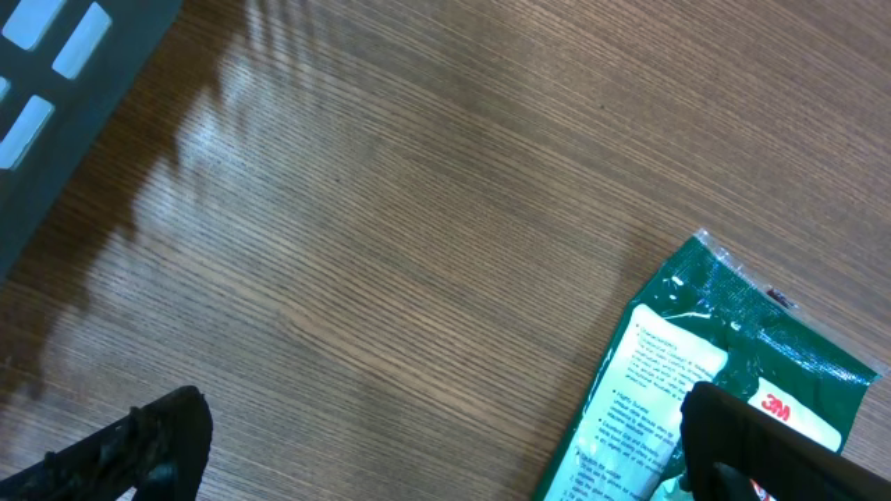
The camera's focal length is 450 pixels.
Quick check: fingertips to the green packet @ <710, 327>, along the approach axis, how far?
~11.5 centimeters.
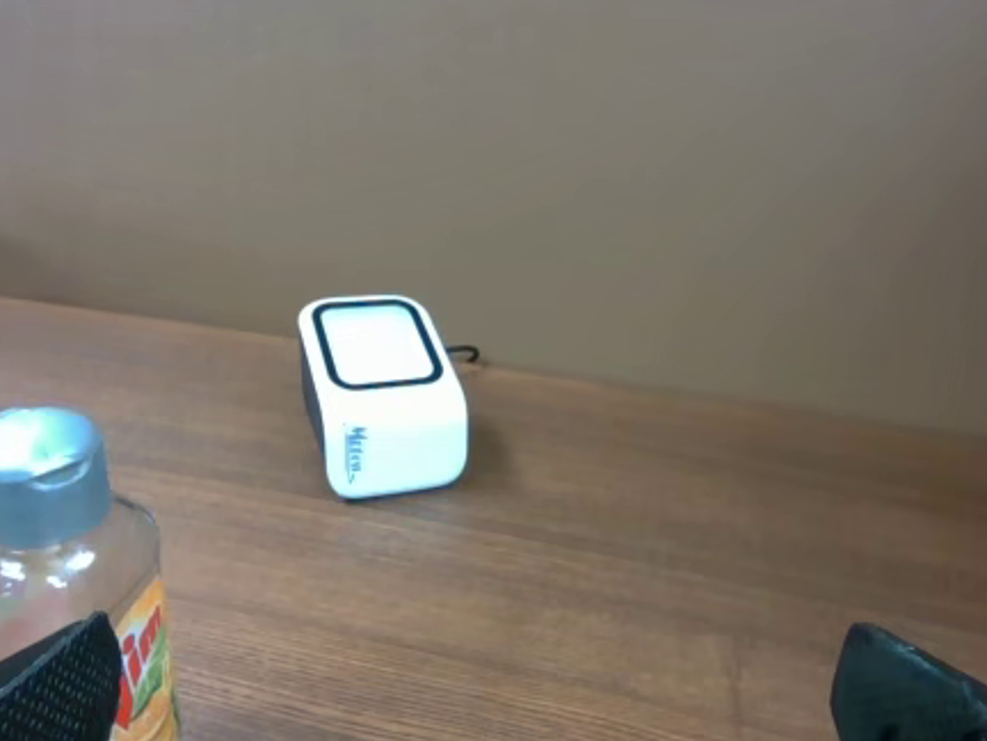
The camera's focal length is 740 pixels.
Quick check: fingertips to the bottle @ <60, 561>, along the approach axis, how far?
~7.7 centimeters.
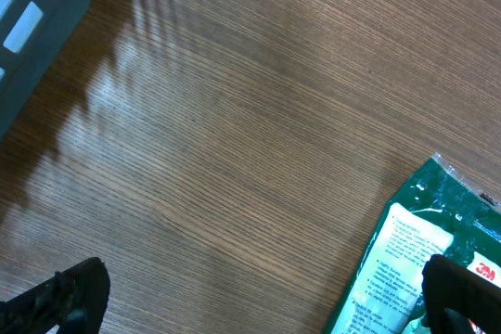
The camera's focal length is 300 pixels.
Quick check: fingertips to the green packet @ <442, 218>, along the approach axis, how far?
~11.5 centimeters.
